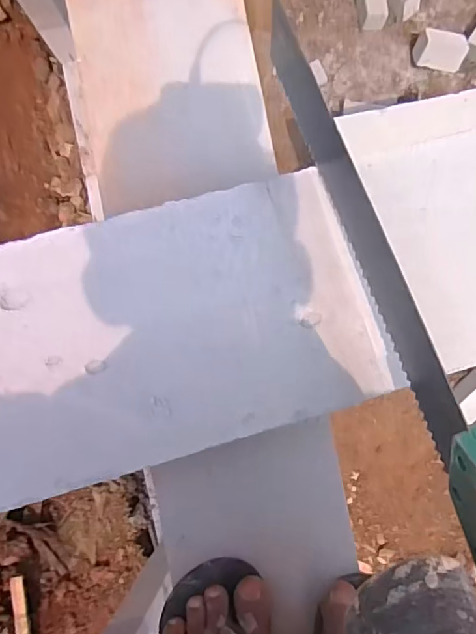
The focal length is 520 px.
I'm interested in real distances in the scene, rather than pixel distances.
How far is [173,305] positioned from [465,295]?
24.4cm

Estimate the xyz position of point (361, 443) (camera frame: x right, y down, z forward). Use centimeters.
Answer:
(50.5, 51.8, 203.9)

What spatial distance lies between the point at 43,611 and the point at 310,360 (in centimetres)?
190.6

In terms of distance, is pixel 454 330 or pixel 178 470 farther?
pixel 178 470

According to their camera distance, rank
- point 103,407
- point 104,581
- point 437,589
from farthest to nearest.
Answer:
1. point 104,581
2. point 103,407
3. point 437,589

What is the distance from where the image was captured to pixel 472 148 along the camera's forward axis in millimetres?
443

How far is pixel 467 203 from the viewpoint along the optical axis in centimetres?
44.4

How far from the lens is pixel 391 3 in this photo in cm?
205.9

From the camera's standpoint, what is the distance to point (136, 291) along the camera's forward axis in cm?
41.9

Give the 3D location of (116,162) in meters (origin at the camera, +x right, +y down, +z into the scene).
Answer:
(-0.116, -0.149, 0.533)

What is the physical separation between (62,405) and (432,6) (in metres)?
2.354

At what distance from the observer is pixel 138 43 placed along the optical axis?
554 mm

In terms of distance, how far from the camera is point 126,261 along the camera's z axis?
42.1cm

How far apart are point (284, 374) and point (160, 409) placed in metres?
0.101

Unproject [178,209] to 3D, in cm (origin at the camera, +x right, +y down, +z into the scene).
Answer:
(-4.6, -8.5, 43.2)

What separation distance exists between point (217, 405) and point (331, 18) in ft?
7.122

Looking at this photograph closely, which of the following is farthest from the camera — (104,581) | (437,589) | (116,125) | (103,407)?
(104,581)

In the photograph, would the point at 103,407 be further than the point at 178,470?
No

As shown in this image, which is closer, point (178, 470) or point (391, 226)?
point (391, 226)

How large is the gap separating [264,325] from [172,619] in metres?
0.280

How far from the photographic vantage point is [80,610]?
188.9 cm

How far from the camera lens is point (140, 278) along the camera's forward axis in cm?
41.9

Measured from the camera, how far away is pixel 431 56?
2.007 m
